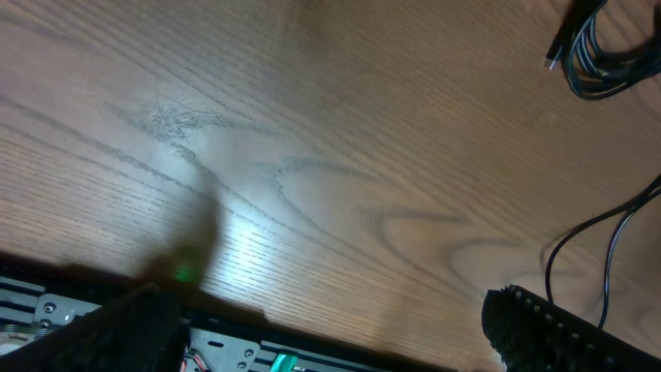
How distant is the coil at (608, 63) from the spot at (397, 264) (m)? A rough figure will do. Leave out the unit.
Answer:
0.27
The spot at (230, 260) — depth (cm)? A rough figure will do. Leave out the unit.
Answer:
33
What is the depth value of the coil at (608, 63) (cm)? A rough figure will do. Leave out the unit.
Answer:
30
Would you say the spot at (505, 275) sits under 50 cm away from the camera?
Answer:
yes
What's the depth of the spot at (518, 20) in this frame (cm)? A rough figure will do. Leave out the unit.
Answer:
27
